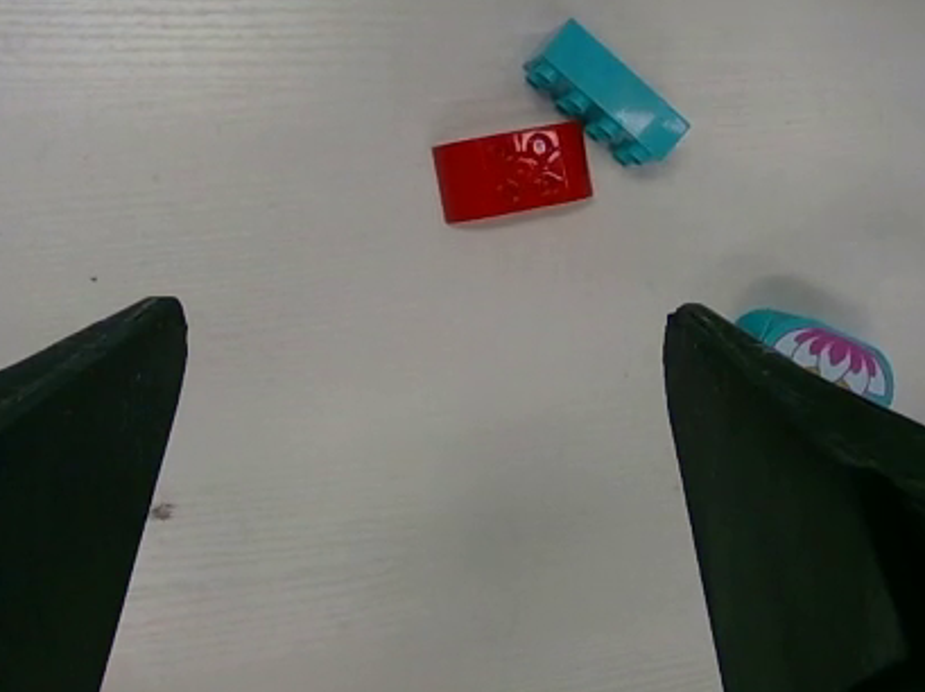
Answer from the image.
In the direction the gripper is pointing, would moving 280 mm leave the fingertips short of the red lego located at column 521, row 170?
No
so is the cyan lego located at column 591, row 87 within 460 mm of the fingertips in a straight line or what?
Yes
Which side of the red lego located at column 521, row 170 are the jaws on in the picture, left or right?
Left
